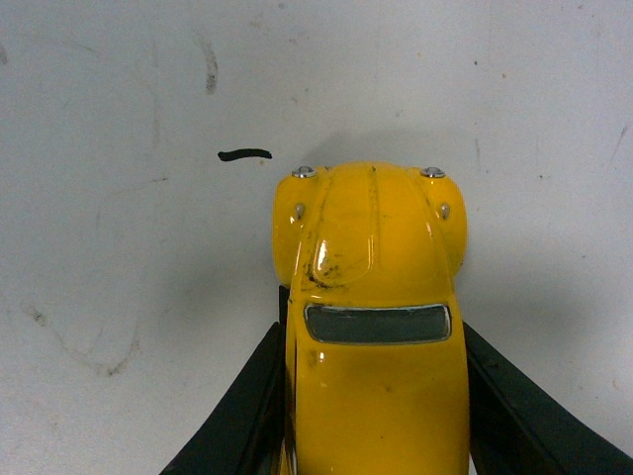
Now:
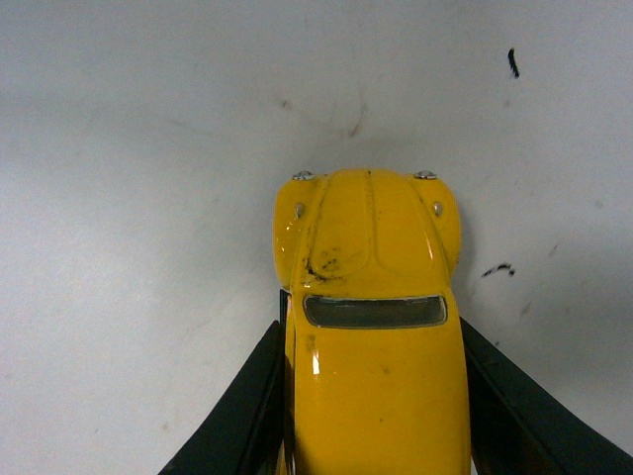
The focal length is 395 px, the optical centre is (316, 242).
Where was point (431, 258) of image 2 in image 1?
moved
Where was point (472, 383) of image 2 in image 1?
on the gripper
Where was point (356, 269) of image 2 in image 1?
moved
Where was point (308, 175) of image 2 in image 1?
moved
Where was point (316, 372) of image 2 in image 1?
moved
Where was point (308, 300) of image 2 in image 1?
moved
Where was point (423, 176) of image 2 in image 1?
moved
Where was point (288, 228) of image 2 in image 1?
moved
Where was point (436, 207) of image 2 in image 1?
moved
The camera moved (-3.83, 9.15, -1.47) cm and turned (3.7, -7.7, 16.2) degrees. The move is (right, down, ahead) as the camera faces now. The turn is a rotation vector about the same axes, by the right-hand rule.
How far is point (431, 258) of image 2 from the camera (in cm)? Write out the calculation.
In image 1: it moved, so can't triangulate
Estimated depth ≈ 8.5 cm
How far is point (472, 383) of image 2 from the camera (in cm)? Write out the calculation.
In image 1: it moves with the camera, so can't triangulate
Estimated depth ≈ 8.1 cm
